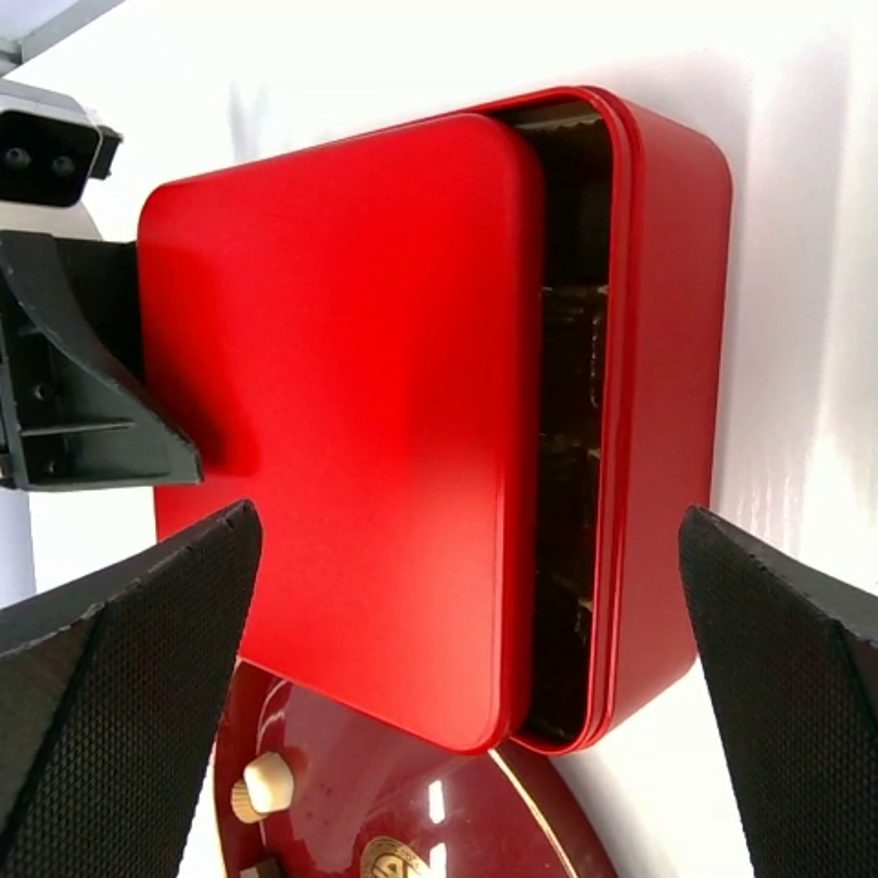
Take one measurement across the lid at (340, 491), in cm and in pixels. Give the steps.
Actual size ~ 17.5 cm
Edge pixels: (340, 143), (340, 699)
Size in pixels = 699 - 143 = 556 px
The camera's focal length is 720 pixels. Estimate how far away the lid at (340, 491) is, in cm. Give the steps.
Distance from the camera = focal length * actual size / size in pixels = 720 * 17.5 / 556 = 22.7 cm
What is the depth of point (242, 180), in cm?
23.7
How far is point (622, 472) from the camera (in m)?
0.182
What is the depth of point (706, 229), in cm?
19.8
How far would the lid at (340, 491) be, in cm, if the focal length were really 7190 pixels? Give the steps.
Distance from the camera = focal length * actual size / size in pixels = 7190 * 17.5 / 556 = 226.3 cm
